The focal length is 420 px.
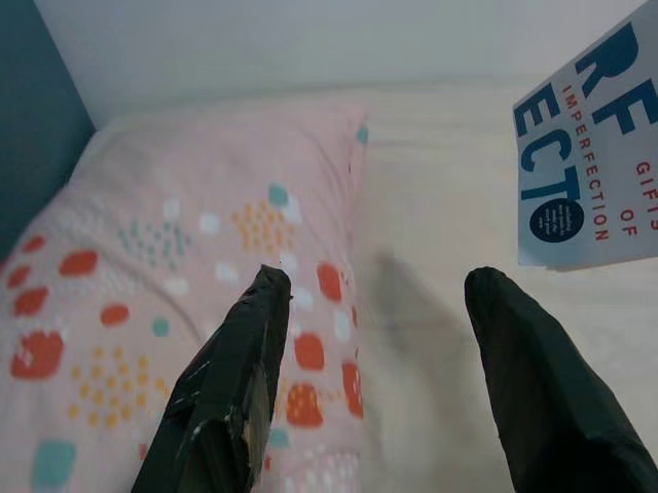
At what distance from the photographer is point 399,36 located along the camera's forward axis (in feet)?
2.754

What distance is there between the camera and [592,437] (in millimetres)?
60

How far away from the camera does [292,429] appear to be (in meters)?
0.279

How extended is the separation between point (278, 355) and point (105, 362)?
0.744ft

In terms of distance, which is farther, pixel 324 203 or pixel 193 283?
pixel 324 203

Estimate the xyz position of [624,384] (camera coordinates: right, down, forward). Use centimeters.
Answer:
(28.3, 13.4, 40.3)

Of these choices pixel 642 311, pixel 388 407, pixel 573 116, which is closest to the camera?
pixel 573 116

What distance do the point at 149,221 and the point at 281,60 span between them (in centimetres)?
58.4

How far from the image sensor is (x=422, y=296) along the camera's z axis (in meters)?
0.491

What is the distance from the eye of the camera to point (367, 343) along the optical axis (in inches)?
17.55

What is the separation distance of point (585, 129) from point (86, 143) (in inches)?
31.90

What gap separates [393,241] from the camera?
1.817 feet

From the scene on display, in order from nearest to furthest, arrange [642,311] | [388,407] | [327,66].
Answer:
1. [388,407]
2. [642,311]
3. [327,66]

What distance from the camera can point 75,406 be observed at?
0.252 metres

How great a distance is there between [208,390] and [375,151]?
2.196 ft

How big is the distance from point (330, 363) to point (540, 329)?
0.265 m

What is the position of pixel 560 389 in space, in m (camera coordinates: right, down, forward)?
(0.036, 0.023, 0.066)

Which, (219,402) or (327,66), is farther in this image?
(327,66)

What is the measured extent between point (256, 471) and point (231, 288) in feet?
0.859

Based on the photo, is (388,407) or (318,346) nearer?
(318,346)

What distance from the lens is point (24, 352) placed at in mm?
271

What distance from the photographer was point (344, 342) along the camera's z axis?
0.351 metres

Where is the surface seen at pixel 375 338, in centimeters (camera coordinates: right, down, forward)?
(4.8, 9.9, 45.0)
